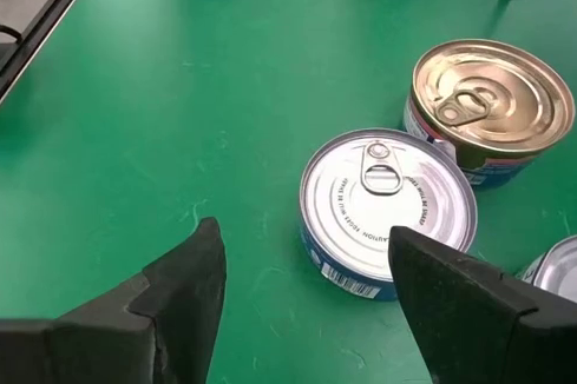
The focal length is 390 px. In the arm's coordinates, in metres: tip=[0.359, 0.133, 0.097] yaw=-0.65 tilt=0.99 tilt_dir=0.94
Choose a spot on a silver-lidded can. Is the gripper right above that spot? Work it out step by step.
Silver-lidded can: at (384, 181)
Going straight down, the gripper lands at: (302, 328)
Offset right in the picture ≈ 0.044 m
Offset up in the picture ≈ 0.065 m
Picture right, in the arm's axes = (cos(yaw), sin(yaw)) = (cos(-0.65), sin(-0.65)) = (0.796, -0.605)
Picture up, in the arm's axes = (-sin(yaw), cos(yaw)) = (0.605, 0.796)
Move = offset right × picture right + offset up × picture up = 0.044 × (0.796, -0.605) + 0.065 × (0.605, 0.796) = (0.074, 0.025) m
Target = tip + move = (0.359, 0.133) + (0.074, 0.025) = (0.433, 0.158) m
Distance to move = √(0.074² + 0.025²) = 0.078 m
Lined up (within 0.02 m)? 0.078 ≥ 0.02, so no
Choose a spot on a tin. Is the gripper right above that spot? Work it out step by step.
Tin: at (491, 100)
Going straight down, the gripper lands at: (302, 328)
Offset right in the picture ≈ 0.108 m
Offset up in the picture ≈ 0.109 m
Picture right, in the arm's axes = (cos(yaw), sin(yaw)) = (cos(-0.65), sin(-0.65)) = (0.796, -0.605)
Picture up, in the arm's axes = (-sin(yaw), cos(yaw)) = (0.605, 0.796)
Move = offset right × picture right + offset up × picture up = 0.108 × (0.796, -0.605) + 0.109 × (0.605, 0.796) = (0.152, 0.021) m
Target = tip + move = (0.359, 0.133) + (0.152, 0.021) = (0.511, 0.154) m
Distance to move = √(0.152² + 0.021²) = 0.153 m
Lined up (within 0.02 m)? 0.153 ≥ 0.02, so no
